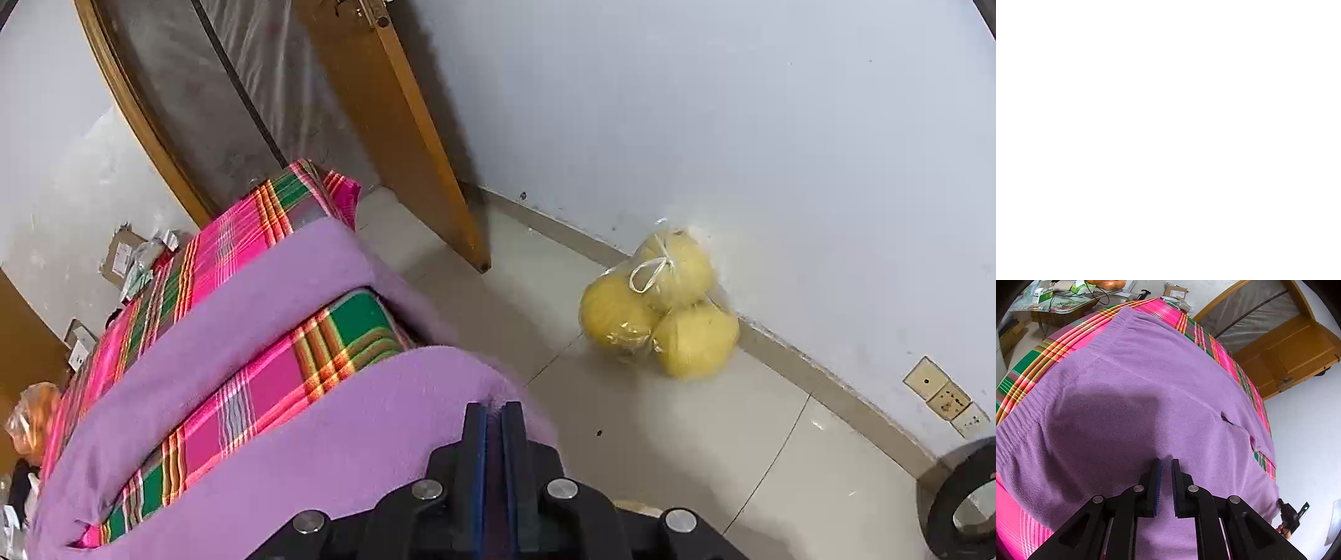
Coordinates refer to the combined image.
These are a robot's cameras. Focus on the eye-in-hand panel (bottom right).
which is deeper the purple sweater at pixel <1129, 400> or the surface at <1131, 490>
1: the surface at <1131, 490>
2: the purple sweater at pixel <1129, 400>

2: the purple sweater at pixel <1129, 400>

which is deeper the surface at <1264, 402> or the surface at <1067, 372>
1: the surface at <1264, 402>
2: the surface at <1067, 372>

1: the surface at <1264, 402>

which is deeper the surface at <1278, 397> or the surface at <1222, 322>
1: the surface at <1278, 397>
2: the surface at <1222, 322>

2: the surface at <1222, 322>

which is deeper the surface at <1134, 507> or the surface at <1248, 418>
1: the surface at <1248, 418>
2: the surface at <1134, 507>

1: the surface at <1248, 418>

